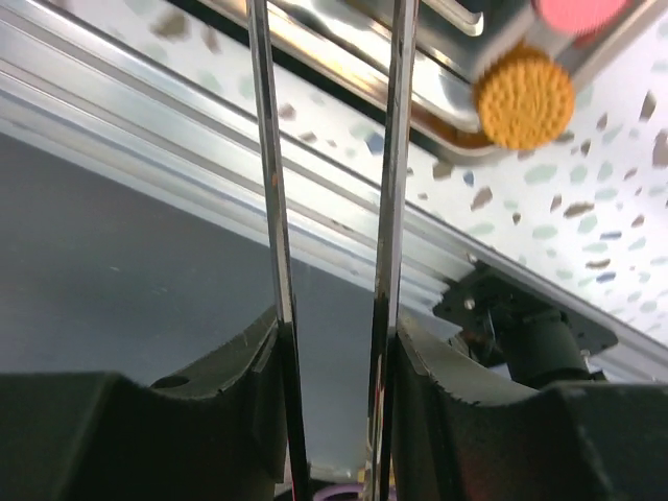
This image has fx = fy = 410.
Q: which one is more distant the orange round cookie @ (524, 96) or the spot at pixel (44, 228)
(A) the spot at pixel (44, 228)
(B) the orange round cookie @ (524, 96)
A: (A)
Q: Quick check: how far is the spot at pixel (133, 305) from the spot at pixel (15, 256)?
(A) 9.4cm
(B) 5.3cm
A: (A)
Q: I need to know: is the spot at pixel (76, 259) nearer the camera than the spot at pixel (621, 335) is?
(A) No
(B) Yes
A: (B)
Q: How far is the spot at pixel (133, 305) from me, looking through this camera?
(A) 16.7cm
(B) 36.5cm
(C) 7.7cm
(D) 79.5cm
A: (B)
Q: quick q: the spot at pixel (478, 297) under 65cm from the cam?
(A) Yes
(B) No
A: (A)
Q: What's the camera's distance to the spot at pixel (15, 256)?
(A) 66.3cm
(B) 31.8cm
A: (B)
